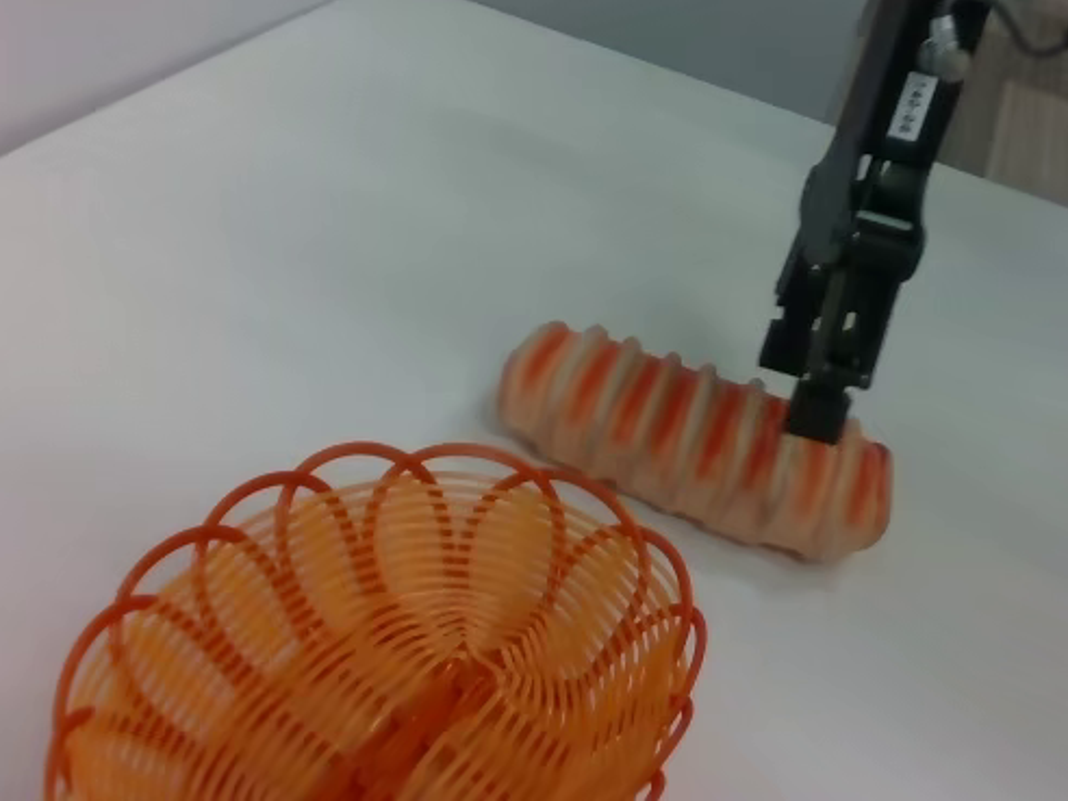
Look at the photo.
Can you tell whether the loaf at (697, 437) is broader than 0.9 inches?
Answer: yes
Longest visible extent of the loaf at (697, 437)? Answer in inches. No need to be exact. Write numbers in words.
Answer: six inches
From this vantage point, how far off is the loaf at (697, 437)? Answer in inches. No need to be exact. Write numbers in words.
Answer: eighteen inches
